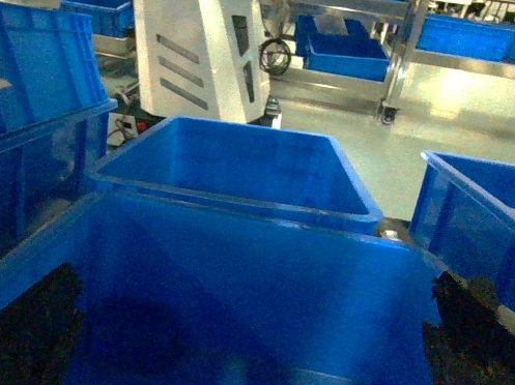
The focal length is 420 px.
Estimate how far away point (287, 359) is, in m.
0.44
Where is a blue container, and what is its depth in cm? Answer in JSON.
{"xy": [264, 171], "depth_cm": 81.7}
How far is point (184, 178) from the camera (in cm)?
83.1
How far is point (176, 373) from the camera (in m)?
0.41
